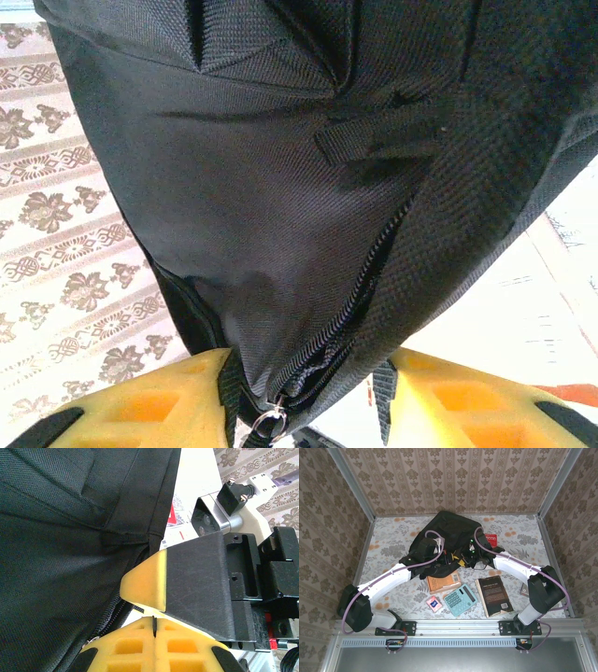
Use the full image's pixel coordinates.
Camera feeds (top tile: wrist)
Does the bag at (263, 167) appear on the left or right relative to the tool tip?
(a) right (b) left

b

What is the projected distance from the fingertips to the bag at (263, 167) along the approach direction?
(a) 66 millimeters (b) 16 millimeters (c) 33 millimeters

a

